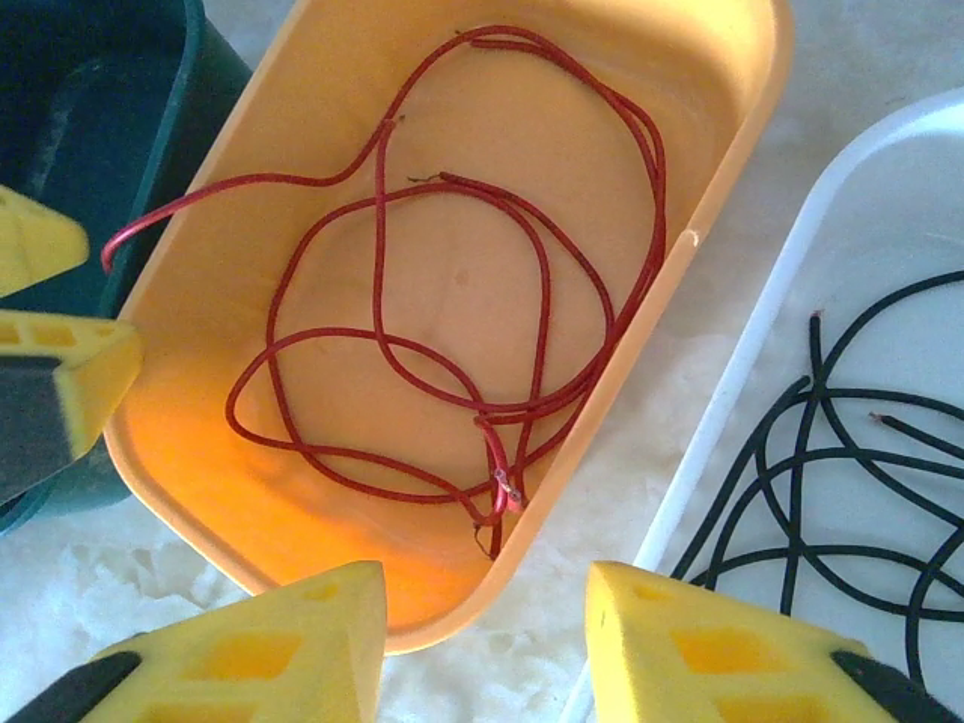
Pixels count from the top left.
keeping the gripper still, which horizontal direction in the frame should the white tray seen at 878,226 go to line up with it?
Left
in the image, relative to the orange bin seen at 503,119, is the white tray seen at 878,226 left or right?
Right
